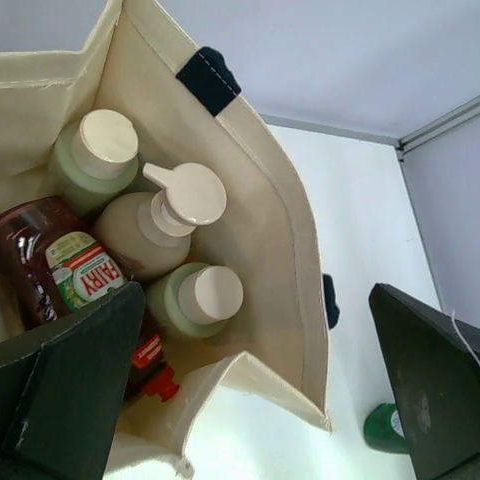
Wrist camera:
the dark red dish-soap bottle @ column 49, row 266 fingertip range = 22.2 centimetres
fingertip distance (the sage-green bottle @ column 95, row 158) = 21.5 centimetres
